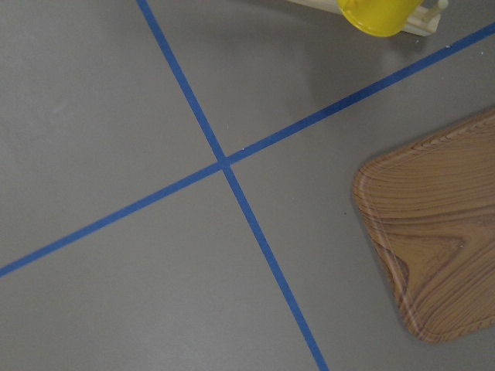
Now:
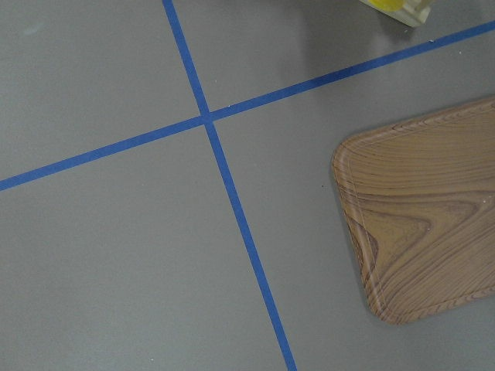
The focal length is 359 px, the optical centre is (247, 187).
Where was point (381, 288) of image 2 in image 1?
[416, 310]
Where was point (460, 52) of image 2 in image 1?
[482, 54]
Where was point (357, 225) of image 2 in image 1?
[385, 249]
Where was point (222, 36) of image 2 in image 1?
[227, 82]
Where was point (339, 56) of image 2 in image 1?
[347, 82]
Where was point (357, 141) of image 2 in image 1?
[375, 167]
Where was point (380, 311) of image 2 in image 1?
[418, 331]
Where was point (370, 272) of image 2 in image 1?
[402, 295]
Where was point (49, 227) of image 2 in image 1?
[101, 276]
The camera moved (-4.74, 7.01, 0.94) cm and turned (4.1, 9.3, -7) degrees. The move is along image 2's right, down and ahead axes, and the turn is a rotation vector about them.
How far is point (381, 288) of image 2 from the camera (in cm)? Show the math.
In image 1: (416, 310)
Lens distortion: small
With the camera's turn undone = (416, 310) rotated by (-4.1, -9.3, 7) degrees = (336, 347)
Parallax in y = 347 - 288 = 59 px
Pixels from centre = 347 - 187 = 160 px
Depth = (focal length * move down - pixels from centre * move ahead) / parallax = (359 * 7.01 - 160 * 0.94) / 59 = (2516.59 - 150.4) / 59 = 2366.19 / 59 = 40.1 cm
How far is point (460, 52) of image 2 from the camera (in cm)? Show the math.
In image 1: (482, 54)
Lens distortion: small
With the camera's turn undone = (482, 54) rotated by (-4.1, -9.3, 7) degrees = (414, 115)
Parallax in y = 115 - 52 = 63 px
Pixels from centre = 115 - 187 = -72 px
Depth = (focal length * move down - pixels from centre * move ahead) / parallax = (359 * 7.01 - (-72) * 0.94) / 63 = (2516.59 - (-67.68)) / 63 = 2584.27 / 63 = 41.0 cm
